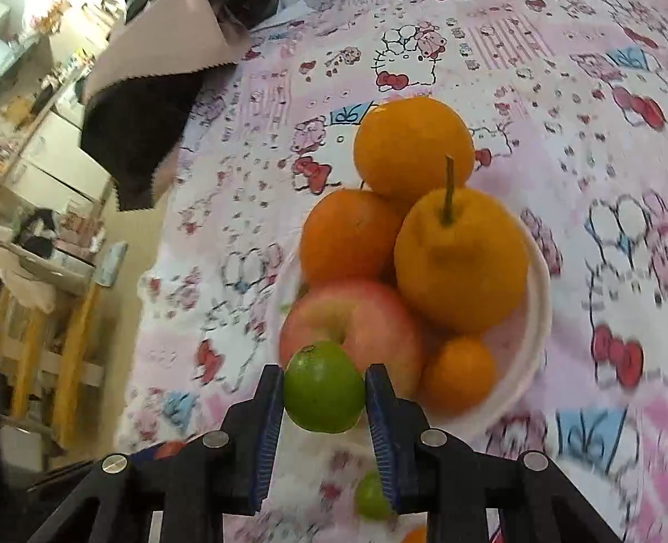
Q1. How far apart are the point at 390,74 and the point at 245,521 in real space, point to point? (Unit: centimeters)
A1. 47.0

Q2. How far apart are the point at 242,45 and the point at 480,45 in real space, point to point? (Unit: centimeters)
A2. 40.2

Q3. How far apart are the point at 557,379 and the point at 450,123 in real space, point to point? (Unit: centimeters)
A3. 17.0

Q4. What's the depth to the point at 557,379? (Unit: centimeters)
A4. 16.7

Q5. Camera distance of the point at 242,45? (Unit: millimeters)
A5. 494

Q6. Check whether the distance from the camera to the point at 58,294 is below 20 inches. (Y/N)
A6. N.

